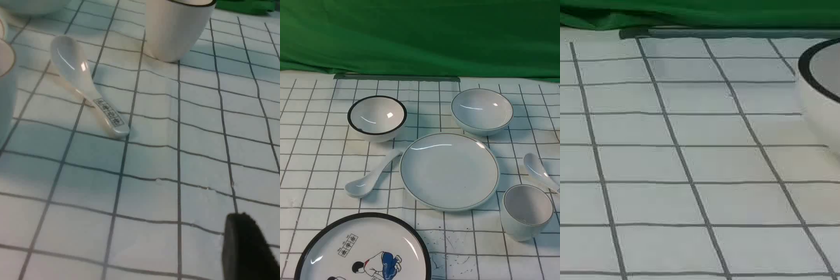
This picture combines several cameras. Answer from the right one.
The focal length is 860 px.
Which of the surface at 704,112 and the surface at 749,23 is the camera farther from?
surface at 749,23
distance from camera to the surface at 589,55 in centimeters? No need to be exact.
60
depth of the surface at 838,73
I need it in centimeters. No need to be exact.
52
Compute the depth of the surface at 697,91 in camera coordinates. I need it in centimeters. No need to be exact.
57
